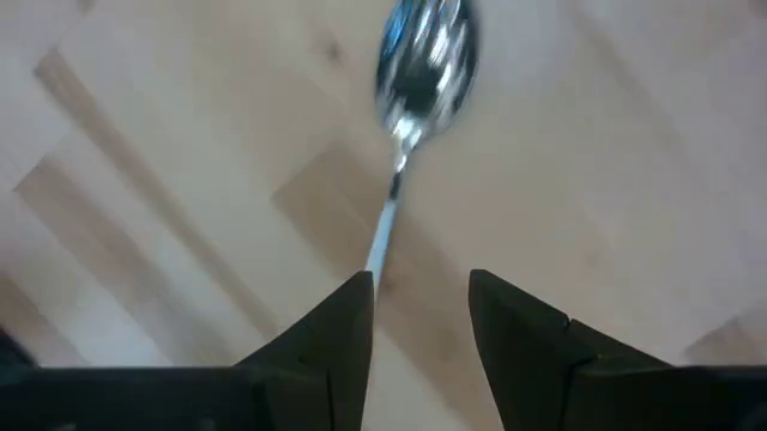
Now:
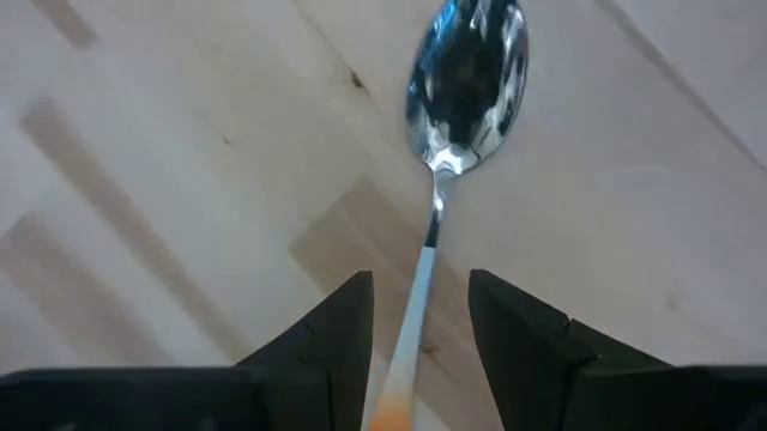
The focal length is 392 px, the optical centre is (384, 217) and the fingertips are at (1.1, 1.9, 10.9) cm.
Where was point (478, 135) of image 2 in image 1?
[435, 108]
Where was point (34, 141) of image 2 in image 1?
[46, 91]
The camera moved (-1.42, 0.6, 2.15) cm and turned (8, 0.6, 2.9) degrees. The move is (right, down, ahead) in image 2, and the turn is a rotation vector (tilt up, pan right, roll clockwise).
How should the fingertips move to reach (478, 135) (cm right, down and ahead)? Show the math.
Match in image 1: (435, 108)
Lens distortion: small
Corrected for the turn = (435, 108) rotated by (-8, -0.6, -2.9) degrees = (425, 163)
Parallax in x = 425 - 478 = -53 px
Pixels from centre = 425 - 384 = 41 px
Depth = (focal length × move right - pixels from centre × move ahead) / parallax = (392 × (-1.42) - 41 × 2.15) / (-53) = (-556.64 - 88.15) / (-53) = -644.79 / (-53) = 12.2 cm
Right of the camera = (x - centre x) × depth / focal length = (478 - 384) × 12.2 / 392 = 2.9 cm
Down from the camera = (y - centre y) × depth / focal length = (135 - 217) × 12.2 / 392 = -2.6 cm
Offset = (right, down, depth) - fingertips = (2.9, -2.6, 12.2) - (1.1, 1.9, 10.9) = (1.8, -4.5, 1.3) cm
Between the fingers? no
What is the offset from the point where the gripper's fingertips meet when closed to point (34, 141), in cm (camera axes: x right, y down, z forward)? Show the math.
Match in image 1: (46, 91)
Lens distortion: small
Corrected for the turn = (46, 91) rotated by (-8, -0.6, -2.9) degrees = (45, 165)
Parallax in y = 165 - 141 = 24 px
Pixels from centre = 165 - 217 = -52 px
Depth = (focal length × move down - pixels from centre × move ahead) / parallax = (392 × 0.6 - (-52) × 2.15) / 24 = (235.2 - (-111.8)) / 24 = 347 / 24 = 14.5 cm
Right of the camera ≈ -13.2 cm
Down from the camera ≈ -2.9 cm
Offset = (right, down, depth) - fingertips = (-13.2, -2.9, 14.5) - (1.1, 1.9, 10.9) = (-14.3, -4.8, 3.6) cm
Between the fingers? no
